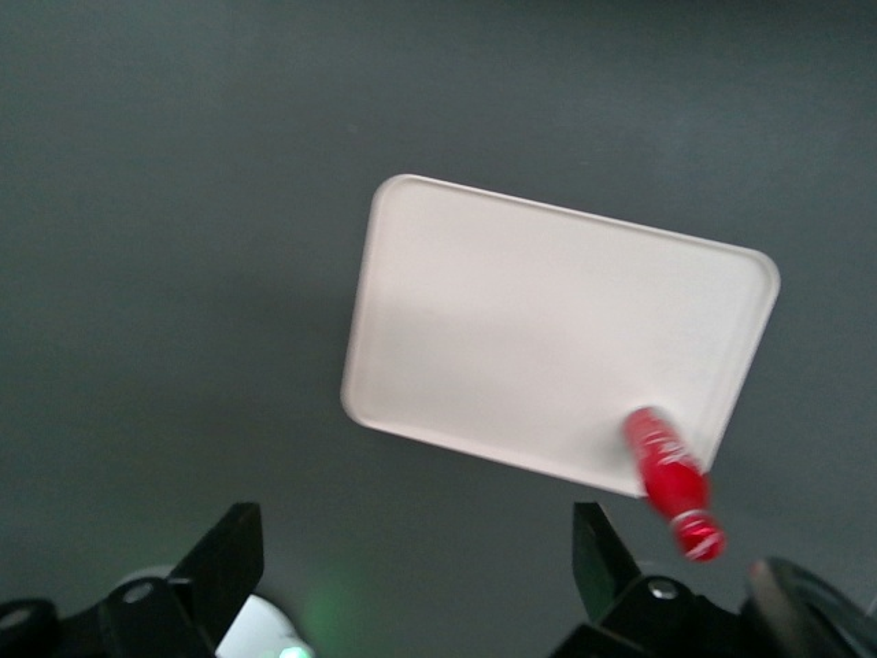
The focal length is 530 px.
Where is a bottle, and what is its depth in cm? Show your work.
Location: (674, 480)
Edges: (648, 497), (702, 470)
Apparent span = √((702 − 648)² + (497 − 470)²) = 60 px
Actual span ≈ 4.6 cm
Distance from the camera = focal length × actual span ÷ apparent span = 530 × 4.6 ÷ 60 = 40.6 cm
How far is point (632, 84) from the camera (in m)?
0.450
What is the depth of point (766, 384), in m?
0.500
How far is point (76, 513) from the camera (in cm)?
65.4
